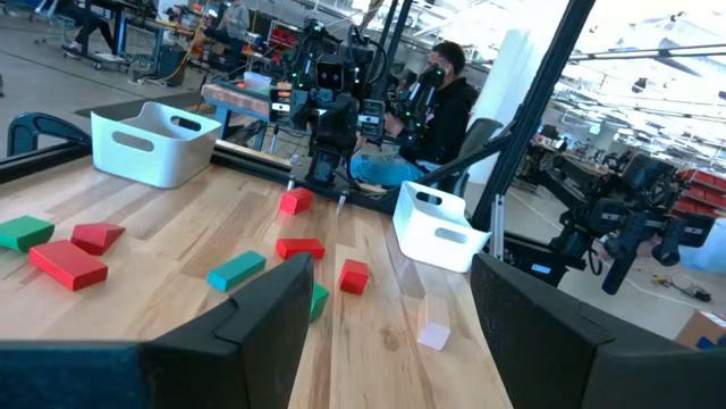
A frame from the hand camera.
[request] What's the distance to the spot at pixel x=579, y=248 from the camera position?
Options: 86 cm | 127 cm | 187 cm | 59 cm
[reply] 86 cm
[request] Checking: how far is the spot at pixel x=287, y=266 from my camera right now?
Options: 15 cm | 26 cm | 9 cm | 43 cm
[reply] 9 cm
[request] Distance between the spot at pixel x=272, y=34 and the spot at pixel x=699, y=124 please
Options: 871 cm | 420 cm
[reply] 420 cm
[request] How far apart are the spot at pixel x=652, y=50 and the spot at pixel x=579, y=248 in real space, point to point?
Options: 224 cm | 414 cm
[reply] 414 cm
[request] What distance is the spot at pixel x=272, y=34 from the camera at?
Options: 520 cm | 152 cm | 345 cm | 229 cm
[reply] 345 cm
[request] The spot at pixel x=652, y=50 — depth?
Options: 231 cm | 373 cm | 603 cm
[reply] 373 cm
